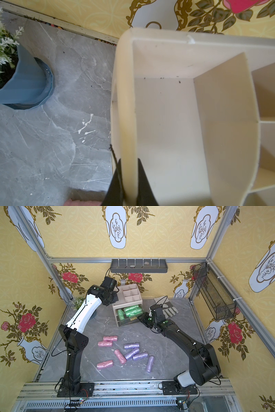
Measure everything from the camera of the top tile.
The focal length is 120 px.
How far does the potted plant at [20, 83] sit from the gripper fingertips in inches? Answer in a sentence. The potted plant at [20, 83] is 9.6 inches away.
